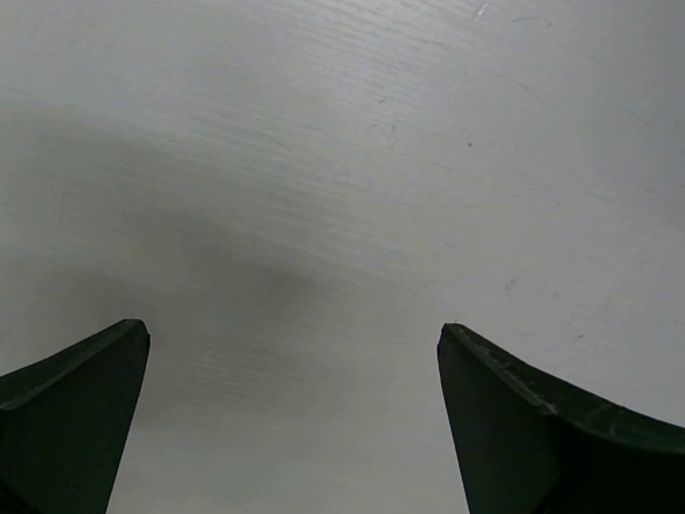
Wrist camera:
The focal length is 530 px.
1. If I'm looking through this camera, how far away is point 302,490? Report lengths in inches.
Around 11 inches.
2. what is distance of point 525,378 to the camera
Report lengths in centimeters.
Around 10 centimeters.
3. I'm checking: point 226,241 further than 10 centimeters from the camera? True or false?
True.
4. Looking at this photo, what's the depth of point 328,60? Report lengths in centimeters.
Around 21 centimeters.
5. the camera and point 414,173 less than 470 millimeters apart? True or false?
True.
